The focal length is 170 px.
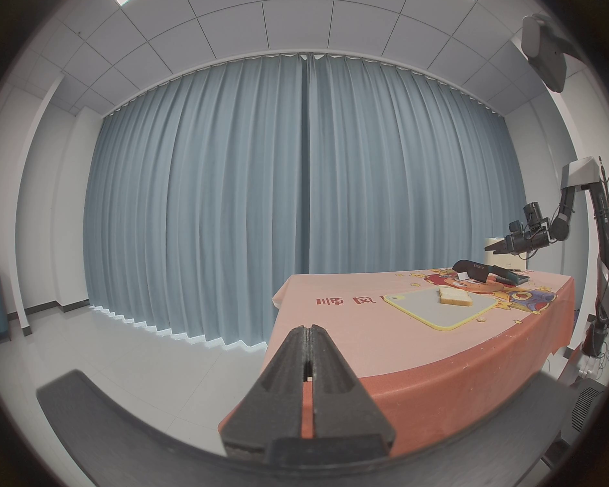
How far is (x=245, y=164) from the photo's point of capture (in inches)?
45.90

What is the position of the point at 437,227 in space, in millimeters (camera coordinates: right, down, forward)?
(1144, -133, 1227)

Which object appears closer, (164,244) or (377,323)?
(377,323)

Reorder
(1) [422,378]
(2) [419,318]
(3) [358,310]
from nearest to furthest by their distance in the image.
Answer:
(1) [422,378] < (2) [419,318] < (3) [358,310]

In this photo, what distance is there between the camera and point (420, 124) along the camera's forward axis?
1.179m

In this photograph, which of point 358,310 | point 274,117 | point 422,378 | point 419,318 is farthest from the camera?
point 274,117

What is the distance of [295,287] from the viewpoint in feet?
1.704

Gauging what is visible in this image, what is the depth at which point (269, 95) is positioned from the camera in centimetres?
115.8

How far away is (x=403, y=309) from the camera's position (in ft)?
1.025

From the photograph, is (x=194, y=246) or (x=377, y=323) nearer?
(x=377, y=323)

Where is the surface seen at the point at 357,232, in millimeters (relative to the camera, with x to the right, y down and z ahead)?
(397, -86, 1244)

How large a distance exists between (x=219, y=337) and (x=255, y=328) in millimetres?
372

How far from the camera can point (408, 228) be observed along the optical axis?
1.195 meters

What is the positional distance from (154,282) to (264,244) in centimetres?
110.8

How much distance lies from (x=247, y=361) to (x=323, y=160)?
5.227 feet

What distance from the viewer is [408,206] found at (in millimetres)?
1190

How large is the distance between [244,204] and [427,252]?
1.496 meters

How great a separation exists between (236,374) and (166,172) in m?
1.692

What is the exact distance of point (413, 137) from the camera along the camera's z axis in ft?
3.892

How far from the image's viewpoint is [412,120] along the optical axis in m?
1.184

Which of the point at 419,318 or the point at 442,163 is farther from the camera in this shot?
the point at 442,163

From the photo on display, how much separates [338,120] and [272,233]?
105.9 cm

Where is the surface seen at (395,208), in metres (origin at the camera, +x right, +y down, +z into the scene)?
(0.709, -0.275, 1.212)
